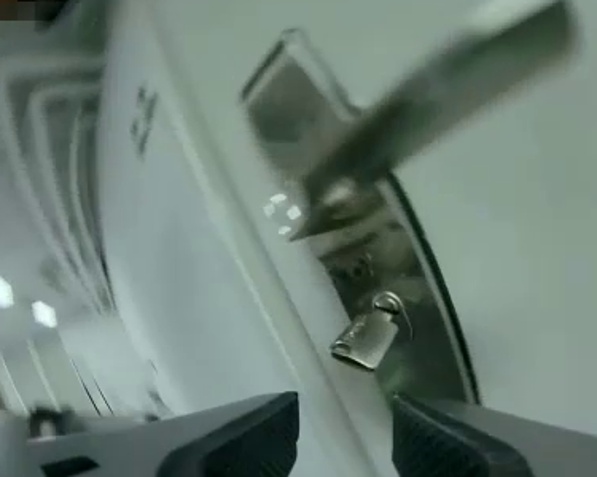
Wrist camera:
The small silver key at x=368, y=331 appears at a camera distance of 5.4 inches.
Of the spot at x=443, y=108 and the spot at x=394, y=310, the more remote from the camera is the spot at x=394, y=310.
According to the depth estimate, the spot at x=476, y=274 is 4.7 inches from the camera.
